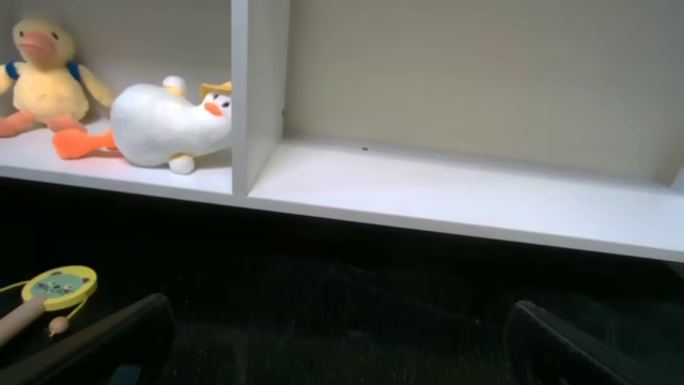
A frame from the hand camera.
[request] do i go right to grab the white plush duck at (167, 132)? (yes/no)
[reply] No
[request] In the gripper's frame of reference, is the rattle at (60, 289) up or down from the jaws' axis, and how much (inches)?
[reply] Down by 5.7 inches
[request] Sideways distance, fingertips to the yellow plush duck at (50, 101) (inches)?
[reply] Left by 12.5 inches
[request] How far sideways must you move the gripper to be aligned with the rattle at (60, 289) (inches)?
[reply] Left by 9.9 inches
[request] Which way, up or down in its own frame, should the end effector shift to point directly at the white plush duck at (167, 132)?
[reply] Down
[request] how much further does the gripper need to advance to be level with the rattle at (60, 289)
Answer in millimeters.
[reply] ~153 millimeters
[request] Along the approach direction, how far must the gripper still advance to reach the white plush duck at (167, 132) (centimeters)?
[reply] ~23.4 centimeters
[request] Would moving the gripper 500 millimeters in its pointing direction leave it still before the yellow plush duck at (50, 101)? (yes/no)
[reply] No
